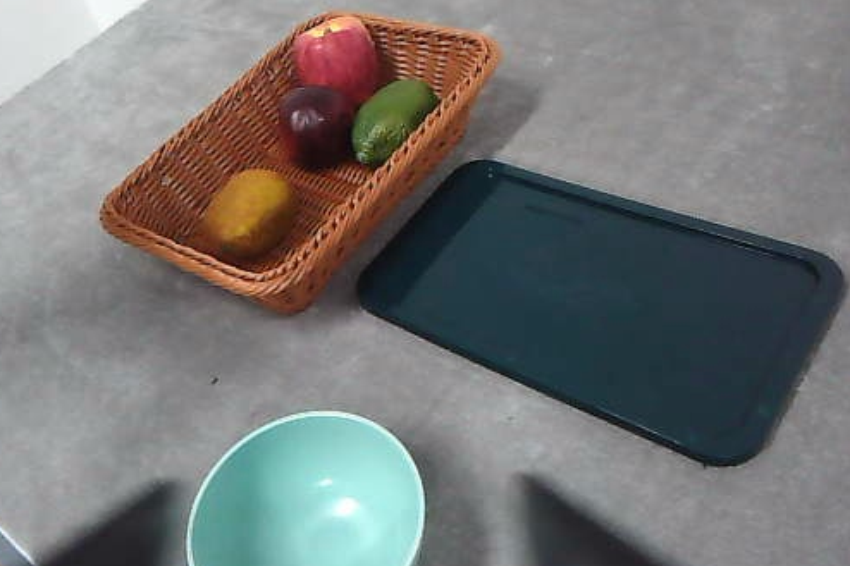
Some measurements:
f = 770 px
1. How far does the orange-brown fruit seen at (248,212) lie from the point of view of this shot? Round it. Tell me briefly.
53 centimeters or so.
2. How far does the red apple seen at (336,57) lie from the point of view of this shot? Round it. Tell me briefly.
61 centimeters or so.
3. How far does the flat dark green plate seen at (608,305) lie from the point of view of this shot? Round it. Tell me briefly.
48 centimeters or so.
